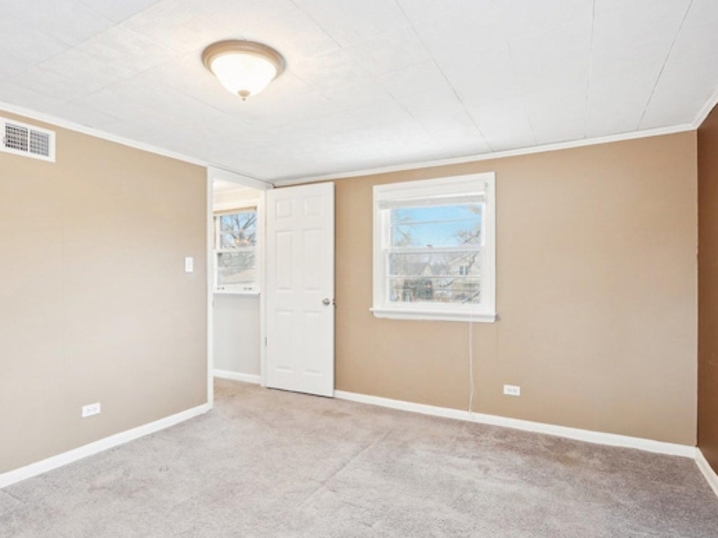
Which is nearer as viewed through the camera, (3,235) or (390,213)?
(3,235)

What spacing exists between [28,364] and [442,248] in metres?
3.38

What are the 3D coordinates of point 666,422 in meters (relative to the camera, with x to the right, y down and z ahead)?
(2.25, 1.13, 3.32)

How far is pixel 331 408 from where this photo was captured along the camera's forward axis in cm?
419

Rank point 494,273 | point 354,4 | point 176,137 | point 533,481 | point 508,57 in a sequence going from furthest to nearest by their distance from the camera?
point 494,273 → point 176,137 → point 533,481 → point 508,57 → point 354,4

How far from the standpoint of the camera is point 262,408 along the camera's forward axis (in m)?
4.12

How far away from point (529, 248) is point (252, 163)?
263cm

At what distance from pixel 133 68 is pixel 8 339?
185cm

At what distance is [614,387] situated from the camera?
3468 mm

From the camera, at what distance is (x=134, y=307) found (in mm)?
3376

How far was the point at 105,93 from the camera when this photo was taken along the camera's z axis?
249 centimetres

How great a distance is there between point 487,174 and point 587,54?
5.66ft

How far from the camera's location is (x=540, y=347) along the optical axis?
3.72 m

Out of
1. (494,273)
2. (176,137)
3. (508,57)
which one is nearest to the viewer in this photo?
(508,57)

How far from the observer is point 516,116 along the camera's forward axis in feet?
9.98

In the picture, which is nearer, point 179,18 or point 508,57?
point 179,18

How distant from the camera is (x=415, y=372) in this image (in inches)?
165

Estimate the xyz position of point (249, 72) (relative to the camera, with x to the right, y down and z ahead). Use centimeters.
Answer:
(-54, -95, 209)

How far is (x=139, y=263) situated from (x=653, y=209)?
157 inches

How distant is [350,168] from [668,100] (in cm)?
251

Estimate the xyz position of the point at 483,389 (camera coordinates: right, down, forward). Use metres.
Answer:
(1.10, 1.08, 3.91)

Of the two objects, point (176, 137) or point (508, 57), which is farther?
point (176, 137)

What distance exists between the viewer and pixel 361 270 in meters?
4.47
